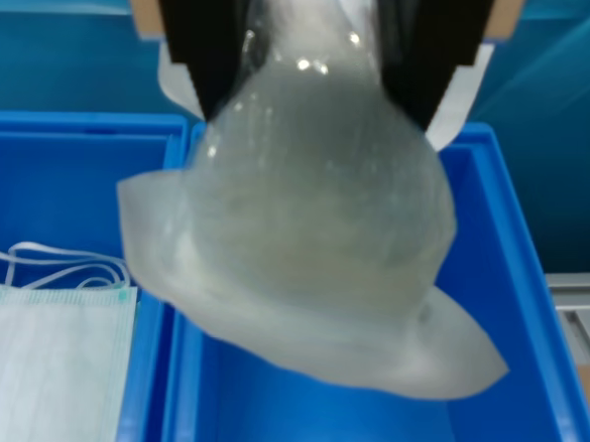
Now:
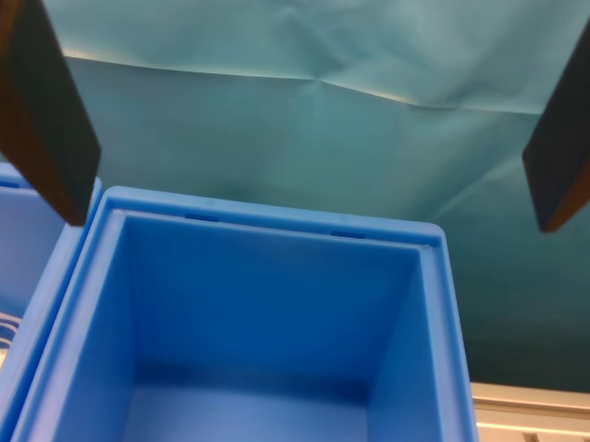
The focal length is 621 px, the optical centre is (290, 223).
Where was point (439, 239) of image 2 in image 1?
[489, 135]
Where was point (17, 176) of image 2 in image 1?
[113, 123]
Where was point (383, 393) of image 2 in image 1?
[444, 283]
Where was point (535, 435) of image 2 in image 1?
[574, 312]
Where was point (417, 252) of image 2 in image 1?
[469, 150]
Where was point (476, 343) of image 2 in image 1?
hidden
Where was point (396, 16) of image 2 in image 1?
out of view
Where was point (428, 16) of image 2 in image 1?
out of view
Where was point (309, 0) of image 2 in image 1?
out of view
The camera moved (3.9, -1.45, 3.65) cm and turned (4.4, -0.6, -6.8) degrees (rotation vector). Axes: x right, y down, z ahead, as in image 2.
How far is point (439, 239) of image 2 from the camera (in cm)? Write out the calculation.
Same point in image 1: (489, 135)
Lens distortion: small
Without the rotation = (489, 135) rotated by (-4.4, 0.6, 6.8) degrees = (501, 207)
Disparity in x = 501 - 439 = 62 px
Pixels from centre = 501 - 290 = 211 px
Depth = (focal length × move right - pixels from centre × move ahead) / disparity = (621 × 3.9 - 211 × 3.65) / 62 = (2421.9 - 770.15) / 62 = 1651.75 / 62 = 26.6 cm
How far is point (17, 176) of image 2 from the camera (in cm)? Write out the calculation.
Same point in image 1: (113, 123)
Lens distortion: small
Without the rotation = (113, 123) rotated by (-4.4, 0.6, 6.8) degrees = (132, 152)
Disparity in x = 132 - 17 = 115 px
Pixels from centre = 132 - 290 = -158 px
Depth = (focal length × move right - pixels from centre × move ahead) / disparity = (621 × 3.9 - (-158) × 3.65) / 115 = (2421.9 - (-576.7)) / 115 = 2998.6 / 115 = 26.1 cm
